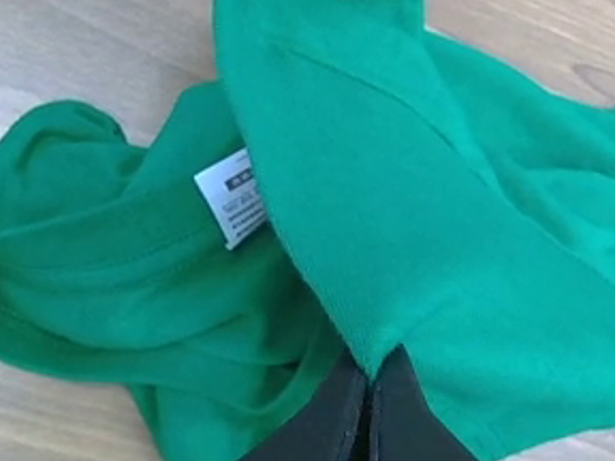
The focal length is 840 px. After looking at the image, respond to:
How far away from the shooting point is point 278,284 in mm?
286

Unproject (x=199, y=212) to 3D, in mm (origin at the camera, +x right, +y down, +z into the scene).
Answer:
(-34, -6, 279)

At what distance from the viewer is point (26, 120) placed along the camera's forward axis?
299mm

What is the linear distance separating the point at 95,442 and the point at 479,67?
20.5 centimetres

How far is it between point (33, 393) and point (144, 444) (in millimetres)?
42

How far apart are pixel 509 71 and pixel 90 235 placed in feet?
0.59

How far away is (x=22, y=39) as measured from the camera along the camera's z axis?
1.008 feet

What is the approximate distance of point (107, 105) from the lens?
1.027ft

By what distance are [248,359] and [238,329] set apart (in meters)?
0.01

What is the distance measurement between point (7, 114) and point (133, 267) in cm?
7.5

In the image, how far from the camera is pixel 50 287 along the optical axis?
27.7 centimetres

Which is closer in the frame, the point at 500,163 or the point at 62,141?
the point at 62,141

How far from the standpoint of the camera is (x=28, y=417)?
29.7 centimetres

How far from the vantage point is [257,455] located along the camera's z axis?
0.09 m

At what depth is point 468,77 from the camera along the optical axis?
1.105 feet

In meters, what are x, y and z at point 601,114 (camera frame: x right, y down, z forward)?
(0.130, -0.052, 0.359)

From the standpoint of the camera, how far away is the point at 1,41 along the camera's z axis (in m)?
0.30

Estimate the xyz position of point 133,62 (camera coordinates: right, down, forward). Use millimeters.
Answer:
(-63, -61, 317)

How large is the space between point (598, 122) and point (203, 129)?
17.5 centimetres
